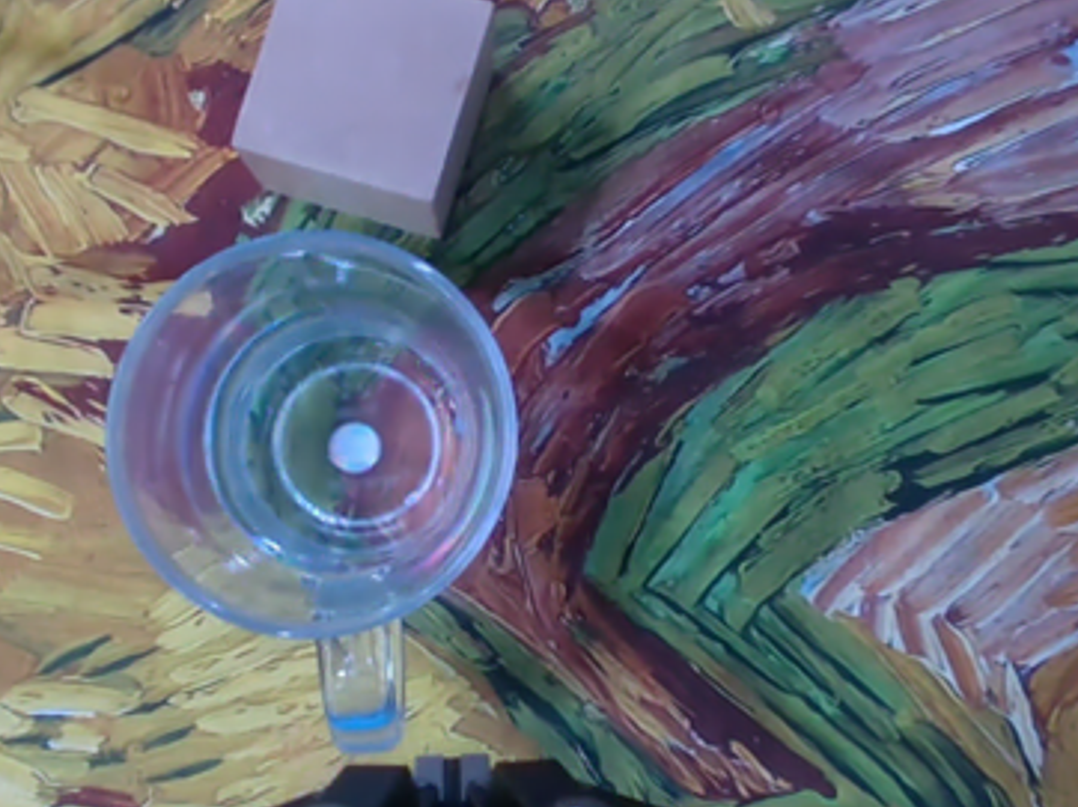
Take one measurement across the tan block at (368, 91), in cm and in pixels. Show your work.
True size ~ 6.1 cm
Endpoints: (260, 58), (473, 124)
Size in pixels = sqrt((473 - 260)**2 + (124 - 58)**2) = 223 px
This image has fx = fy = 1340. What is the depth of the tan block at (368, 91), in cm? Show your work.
Distance = focal length * true size / size in pixels = 1340 * 6.1 / 223 = 36.7 cm
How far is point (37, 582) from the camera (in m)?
0.424
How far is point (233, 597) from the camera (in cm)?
30.2
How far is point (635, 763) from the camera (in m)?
0.417
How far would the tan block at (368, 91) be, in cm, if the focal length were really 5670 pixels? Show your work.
Distance = focal length * true size / size in pixels = 5670 * 6.1 / 223 = 155.1 cm
